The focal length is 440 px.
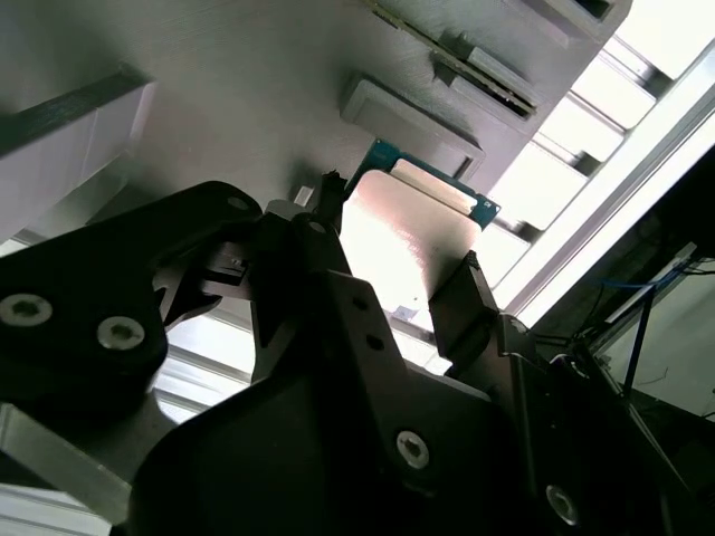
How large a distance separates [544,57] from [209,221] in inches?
5.50

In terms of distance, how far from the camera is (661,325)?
1135 mm

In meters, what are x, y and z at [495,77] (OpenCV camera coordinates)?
(0.047, -0.064, 0.149)

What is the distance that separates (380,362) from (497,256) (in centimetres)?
15.9

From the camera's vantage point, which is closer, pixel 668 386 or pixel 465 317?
pixel 465 317

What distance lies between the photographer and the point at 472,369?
12.1 centimetres

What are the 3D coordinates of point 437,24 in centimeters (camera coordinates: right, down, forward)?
(2.9, -8.7, 15.8)

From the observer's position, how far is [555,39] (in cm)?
16.1

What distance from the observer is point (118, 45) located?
16.1 cm

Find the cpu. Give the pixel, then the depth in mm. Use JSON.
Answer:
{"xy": [410, 239], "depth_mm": 145}

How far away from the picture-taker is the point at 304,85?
0.17m

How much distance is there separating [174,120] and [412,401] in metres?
0.15

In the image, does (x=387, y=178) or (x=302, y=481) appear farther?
(x=387, y=178)

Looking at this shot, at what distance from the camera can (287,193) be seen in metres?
0.19

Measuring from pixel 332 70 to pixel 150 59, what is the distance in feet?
0.22

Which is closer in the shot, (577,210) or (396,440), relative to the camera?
(396,440)

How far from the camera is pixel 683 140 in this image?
18.9 centimetres

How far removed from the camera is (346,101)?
0.551ft
